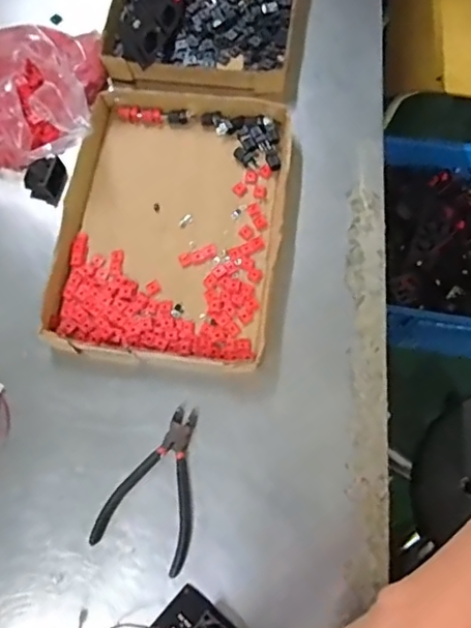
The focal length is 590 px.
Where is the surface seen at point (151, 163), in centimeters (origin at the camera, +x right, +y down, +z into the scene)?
(-9.9, -17.8, 68.1)

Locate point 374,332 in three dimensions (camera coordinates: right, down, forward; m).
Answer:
(0.146, 0.019, 0.624)

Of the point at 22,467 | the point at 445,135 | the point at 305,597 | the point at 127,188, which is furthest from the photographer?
the point at 445,135

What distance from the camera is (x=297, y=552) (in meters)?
0.556

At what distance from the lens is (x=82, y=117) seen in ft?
2.115

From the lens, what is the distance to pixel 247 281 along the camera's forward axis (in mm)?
633

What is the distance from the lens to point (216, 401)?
1.952ft

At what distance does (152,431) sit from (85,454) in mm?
74

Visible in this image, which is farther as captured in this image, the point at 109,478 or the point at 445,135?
the point at 445,135

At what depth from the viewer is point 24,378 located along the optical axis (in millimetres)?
621

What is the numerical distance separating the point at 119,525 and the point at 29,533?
0.089 metres

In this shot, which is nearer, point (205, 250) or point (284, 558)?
point (284, 558)

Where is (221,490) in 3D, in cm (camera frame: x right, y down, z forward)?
(-1.4, 16.9, 57.5)

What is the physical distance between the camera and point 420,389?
1.457 m

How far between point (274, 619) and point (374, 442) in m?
0.183

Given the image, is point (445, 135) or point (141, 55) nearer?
point (141, 55)

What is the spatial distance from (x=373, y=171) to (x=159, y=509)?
0.433 metres

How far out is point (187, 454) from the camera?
0.582m

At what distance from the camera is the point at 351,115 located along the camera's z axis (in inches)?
26.81

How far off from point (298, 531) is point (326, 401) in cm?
12.5

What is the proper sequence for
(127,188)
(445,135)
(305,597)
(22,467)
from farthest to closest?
(445,135) > (127,188) > (22,467) > (305,597)

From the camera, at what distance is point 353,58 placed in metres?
0.694

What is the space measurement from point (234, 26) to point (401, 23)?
0.715m
